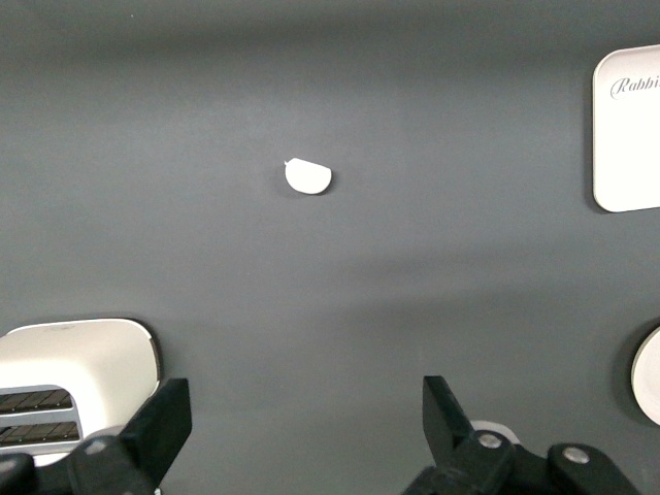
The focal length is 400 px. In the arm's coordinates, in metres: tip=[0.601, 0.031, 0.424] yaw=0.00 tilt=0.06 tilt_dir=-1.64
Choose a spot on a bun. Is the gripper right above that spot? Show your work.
Bun: pixel (307, 175)
Spot straight below the gripper: (327, 250)
Error right in the image ~ -0.024 m
Error up in the image ~ 0.107 m
Image right, in the arm's axes = (cos(yaw), sin(yaw)) = (cos(0.00), sin(0.00)) = (1.000, 0.000)
Image up, in the arm's axes = (-sin(yaw), cos(yaw)) = (0.000, 1.000)
Move = error right * image right + error up * image up = -0.024 * (1.000, 0.000) + 0.107 * (0.000, 1.000) = (-0.024, 0.107) m
Target = tip + move = (0.601, 0.031) + (-0.024, 0.107) = (0.577, 0.138) m
Length of the move = sqrt((-0.024)**2 + 0.107**2) = 0.110 m
Lined up (within 0.02 m)? 0.110 >= 0.02, so no
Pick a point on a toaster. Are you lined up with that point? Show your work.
Toaster: pixel (77, 372)
Spot straight below the gripper: (327, 250)
Error right in the image ~ -0.282 m
Error up in the image ~ -0.110 m
Image right, in the arm's axes = (cos(yaw), sin(yaw)) = (cos(0.00), sin(0.00)) = (1.000, 0.000)
Image up, in the arm's axes = (-sin(yaw), cos(yaw)) = (0.000, 1.000)
Move = error right * image right + error up * image up = -0.282 * (1.000, 0.000) + (-0.110) * (0.000, 1.000) = (-0.282, -0.110) m
Target = tip + move = (0.601, 0.031) + (-0.282, -0.110) = (0.319, -0.079) m
Length of the move = sqrt((-0.282)**2 + (-0.110)**2) = 0.303 m
Lined up (within 0.02 m)? 0.303 >= 0.02, so no
